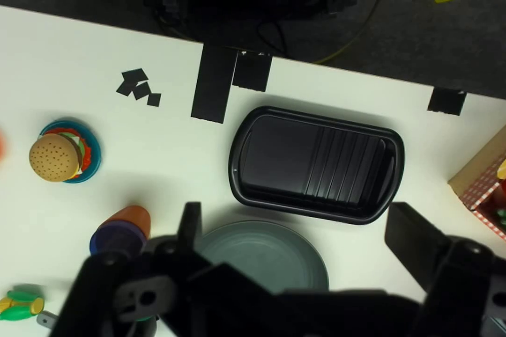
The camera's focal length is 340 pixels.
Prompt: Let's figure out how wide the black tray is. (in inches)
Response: 6.0

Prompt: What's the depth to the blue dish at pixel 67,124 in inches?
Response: 20.1

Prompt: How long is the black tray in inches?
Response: 10.1

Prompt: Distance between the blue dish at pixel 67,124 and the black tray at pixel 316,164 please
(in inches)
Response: 15.0

